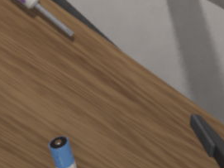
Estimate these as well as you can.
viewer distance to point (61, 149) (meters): 0.39
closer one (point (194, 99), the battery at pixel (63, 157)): battery at pixel (63, 157)
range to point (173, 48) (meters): 1.07
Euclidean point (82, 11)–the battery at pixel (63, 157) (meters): 0.68
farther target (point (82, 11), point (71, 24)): point (82, 11)
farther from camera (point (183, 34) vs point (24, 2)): point (183, 34)
